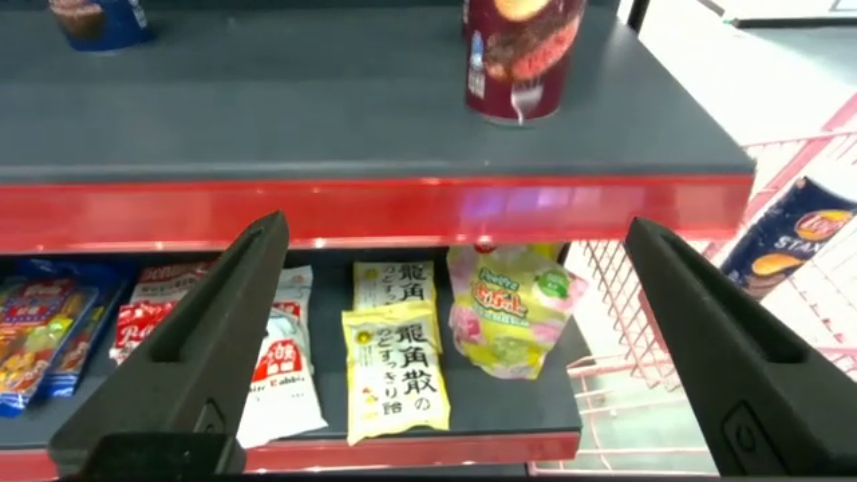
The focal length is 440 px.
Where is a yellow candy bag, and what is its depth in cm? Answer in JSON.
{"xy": [397, 388], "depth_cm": 54.6}
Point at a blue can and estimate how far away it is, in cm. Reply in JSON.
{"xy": [813, 212], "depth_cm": 46.8}
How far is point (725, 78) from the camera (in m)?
2.403
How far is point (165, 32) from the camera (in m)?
0.400
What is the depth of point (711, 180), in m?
0.245
